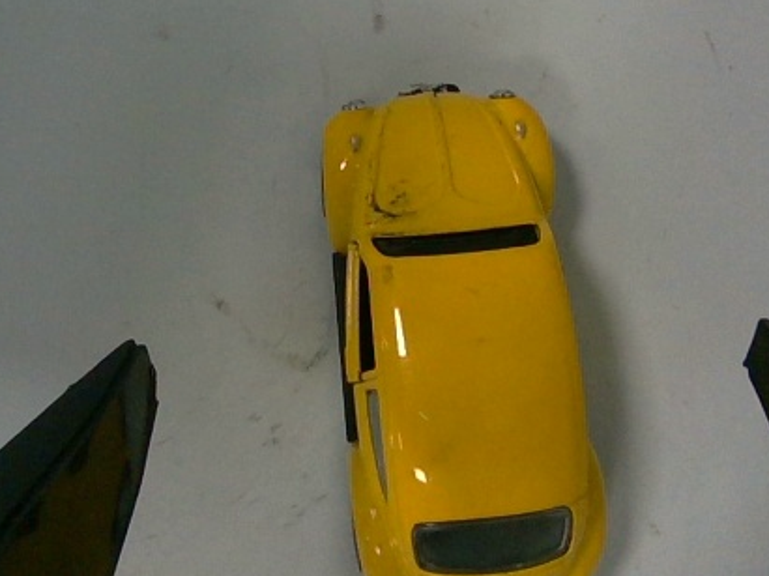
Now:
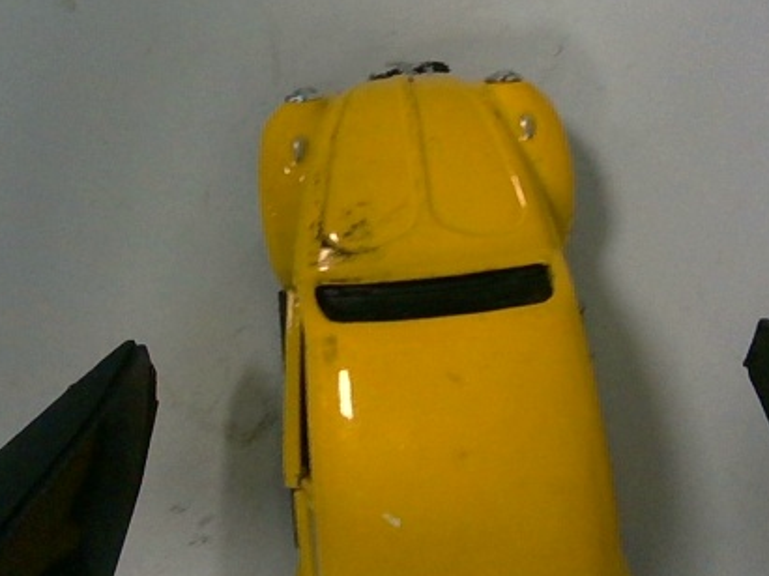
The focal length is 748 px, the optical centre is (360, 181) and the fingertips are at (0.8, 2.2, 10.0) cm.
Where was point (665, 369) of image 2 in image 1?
[622, 315]
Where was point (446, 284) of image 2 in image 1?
[464, 237]
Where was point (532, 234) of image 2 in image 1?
[524, 203]
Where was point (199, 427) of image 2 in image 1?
[270, 356]
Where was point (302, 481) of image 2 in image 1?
[363, 374]
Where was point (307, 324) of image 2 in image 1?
[368, 260]
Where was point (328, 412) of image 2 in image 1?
[386, 317]
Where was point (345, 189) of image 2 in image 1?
[390, 171]
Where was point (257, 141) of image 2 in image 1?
[317, 139]
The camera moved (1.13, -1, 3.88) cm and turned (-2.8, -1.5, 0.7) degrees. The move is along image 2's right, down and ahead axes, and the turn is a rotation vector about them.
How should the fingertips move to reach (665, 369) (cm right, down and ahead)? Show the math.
Match in image 1: (622, 315)
Lens distortion: small
Corrected for the turn = (622, 315) rotated by (2.8, 1.5, -0.7) degrees = (644, 275)
Disparity in y = 275 − 369 = -94 px
Pixels from centre = 275 − 181 = 94 px
Depth = (focal length × move down − pixels from centre × move ahead) ÷ disparity = (748 × (-1) − 94 × 3.88) ÷ (-94) = (-748 − 364.72) ÷ (-94) = -1112.72 ÷ (-94) = 11.8 cm
Right of the camera = (x − centre x) × depth ÷ focal length = (665 − 360) × 11.8 ÷ 748 = 4.8 cm
Down from the camera = (y − centre y) × depth ÷ focal length = (369 − 181) × 11.8 ÷ 748 = 3.0 cm
From the fingertips = (right, down, depth) − fingertips = (4.8, 3.0, 11.8) − (0.8, 2.2, 10.0) = (4.0, 0.8, 1.8) cm
Between the fingers? maybe
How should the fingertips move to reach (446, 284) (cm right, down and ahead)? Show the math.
Match in image 1: (464, 237)
Lens distortion: small
Corrected for the turn = (464, 237) rotated by (2.8, 1.5, -0.7) degrees = (484, 199)
Disparity in y = 199 − 284 = -85 px
Pixels from centre = 199 − 181 = 18 px
Depth = (focal length × move down − pixels from centre × move ahead) ÷ disparity = (748 × (-1) − 18 × 3.88) ÷ (-85) = (-748 − 69.84) ÷ (-85) = -817.84 ÷ (-85) = 9.6 cm
Right of the camera = (x − centre x) × depth ÷ focal length = (446 − 360) × 9.6 ÷ 748 = 1.1 cm
Down from the camera = (y − centre y) × depth ÷ focal length = (284 − 181) × 9.6 ÷ 748 = 1.3 cm
From the fingertips = (right, down, depth) − fingertips = (1.1, 1.3, 9.6) − (0.8, 2.2, 10.0) = (0.3, -0.9, -0.4) cm
Between the fingers? maybe
